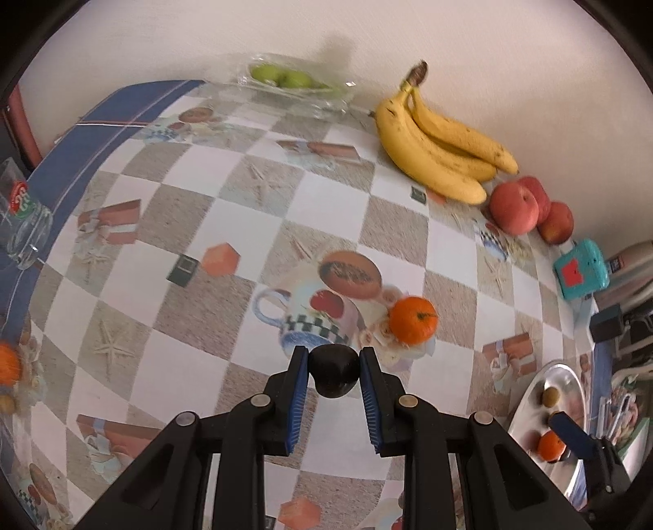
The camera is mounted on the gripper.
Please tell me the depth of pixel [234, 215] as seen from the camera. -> 19.6 cm.
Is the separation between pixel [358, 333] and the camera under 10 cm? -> Nope.
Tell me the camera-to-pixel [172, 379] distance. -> 14.1 cm.
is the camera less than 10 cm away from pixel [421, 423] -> Yep.
